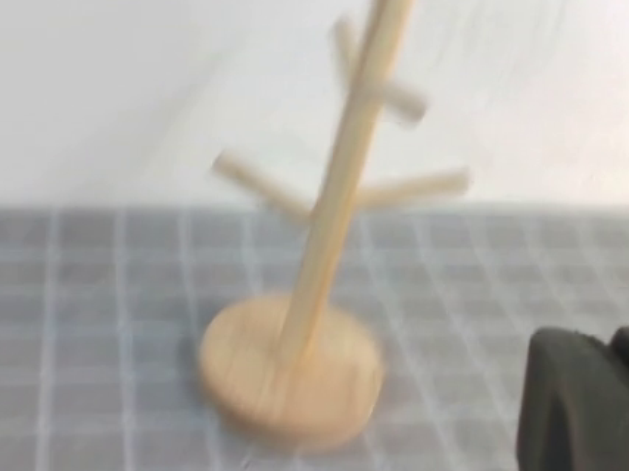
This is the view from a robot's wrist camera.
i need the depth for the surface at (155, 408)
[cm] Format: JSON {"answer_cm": 54.1}
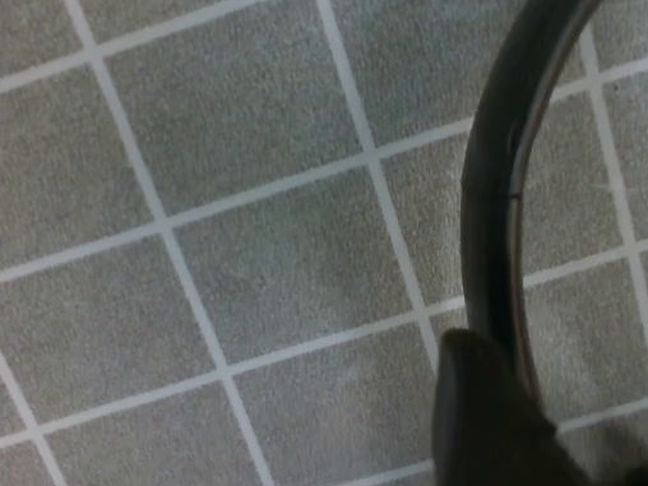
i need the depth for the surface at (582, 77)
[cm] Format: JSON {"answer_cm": 15.9}
